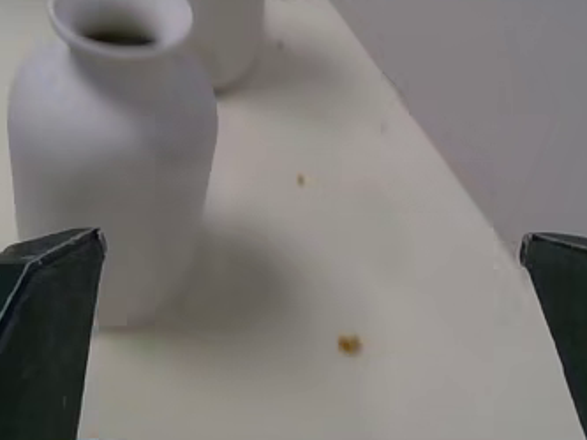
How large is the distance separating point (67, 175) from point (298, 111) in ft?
0.69

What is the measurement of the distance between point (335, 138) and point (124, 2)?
195 mm

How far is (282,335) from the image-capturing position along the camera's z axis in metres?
0.31

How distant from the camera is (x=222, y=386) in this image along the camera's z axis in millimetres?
284

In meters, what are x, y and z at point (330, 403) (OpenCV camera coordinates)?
(0.015, 0.076, 0.292)

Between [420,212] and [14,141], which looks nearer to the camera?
[14,141]

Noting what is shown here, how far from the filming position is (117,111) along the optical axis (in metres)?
0.21

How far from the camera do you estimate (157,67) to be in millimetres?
210

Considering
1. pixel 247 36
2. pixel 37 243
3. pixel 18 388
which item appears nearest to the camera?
pixel 18 388

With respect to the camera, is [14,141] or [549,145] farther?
[549,145]

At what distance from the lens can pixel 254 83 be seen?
0.41m

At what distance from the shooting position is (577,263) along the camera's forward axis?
0.09 metres

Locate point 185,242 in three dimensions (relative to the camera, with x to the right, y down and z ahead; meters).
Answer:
(-0.042, 0.008, 0.267)

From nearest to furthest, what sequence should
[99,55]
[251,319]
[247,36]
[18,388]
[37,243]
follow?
[18,388], [37,243], [99,55], [251,319], [247,36]

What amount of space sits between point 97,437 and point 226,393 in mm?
53

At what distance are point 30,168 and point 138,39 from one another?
0.06 meters

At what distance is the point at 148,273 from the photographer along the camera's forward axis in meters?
0.26

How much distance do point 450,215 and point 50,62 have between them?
240mm

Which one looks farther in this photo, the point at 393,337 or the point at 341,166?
the point at 341,166

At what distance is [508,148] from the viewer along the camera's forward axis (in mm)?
438

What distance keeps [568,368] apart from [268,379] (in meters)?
0.21

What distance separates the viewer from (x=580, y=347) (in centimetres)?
9.3

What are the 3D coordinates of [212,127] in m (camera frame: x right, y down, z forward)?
(-0.028, -0.032, 0.238)
